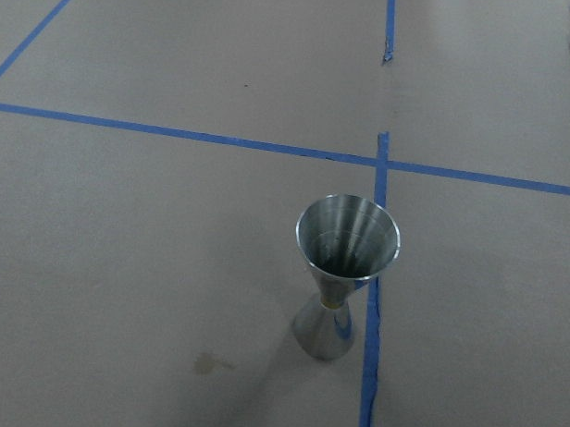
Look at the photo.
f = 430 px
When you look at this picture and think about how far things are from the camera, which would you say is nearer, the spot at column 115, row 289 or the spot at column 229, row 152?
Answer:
The spot at column 115, row 289, I think.
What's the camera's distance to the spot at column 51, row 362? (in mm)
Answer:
Roughly 275 millimeters from the viewpoint.
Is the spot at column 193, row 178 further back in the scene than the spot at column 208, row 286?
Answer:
yep
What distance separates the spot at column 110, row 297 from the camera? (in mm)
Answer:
It's roughly 303 millimeters from the lens.
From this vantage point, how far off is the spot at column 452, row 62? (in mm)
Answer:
The camera is 479 millimeters from the spot at column 452, row 62.
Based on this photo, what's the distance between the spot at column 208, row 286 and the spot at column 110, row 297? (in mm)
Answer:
Looks like 69 millimeters.
